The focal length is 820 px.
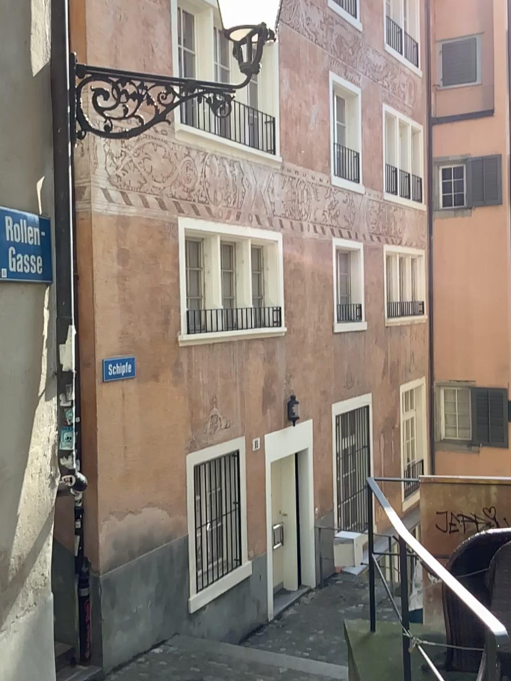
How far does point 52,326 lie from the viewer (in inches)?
150

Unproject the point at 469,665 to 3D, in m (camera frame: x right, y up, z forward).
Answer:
(1.06, -1.61, 4.12)

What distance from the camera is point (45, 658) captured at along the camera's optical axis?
3.84m

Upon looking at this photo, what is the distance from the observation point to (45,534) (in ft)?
12.5

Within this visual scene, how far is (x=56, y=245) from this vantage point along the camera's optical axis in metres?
3.77

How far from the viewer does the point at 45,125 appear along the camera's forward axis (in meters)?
3.74

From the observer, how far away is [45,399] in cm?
378

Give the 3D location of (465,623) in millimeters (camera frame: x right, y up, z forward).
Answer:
(1068, -1437, 4207)

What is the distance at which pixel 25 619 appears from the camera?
3681mm

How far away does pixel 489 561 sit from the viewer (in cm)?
347

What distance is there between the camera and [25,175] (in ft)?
11.8
